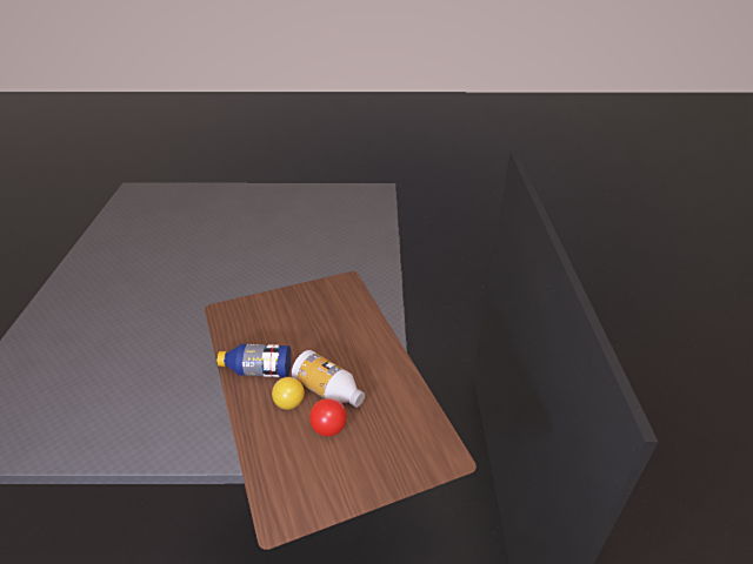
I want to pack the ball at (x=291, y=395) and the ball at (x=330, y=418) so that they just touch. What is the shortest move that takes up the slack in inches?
1.4
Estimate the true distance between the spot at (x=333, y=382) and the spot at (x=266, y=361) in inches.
5.8
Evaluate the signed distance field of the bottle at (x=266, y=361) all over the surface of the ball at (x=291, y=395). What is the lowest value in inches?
0.8
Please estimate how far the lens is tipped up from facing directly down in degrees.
52
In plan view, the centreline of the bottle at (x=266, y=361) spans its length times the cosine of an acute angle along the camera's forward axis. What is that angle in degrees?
87
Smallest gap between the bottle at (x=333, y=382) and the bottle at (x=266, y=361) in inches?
0.6
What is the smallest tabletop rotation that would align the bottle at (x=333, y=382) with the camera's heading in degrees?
53
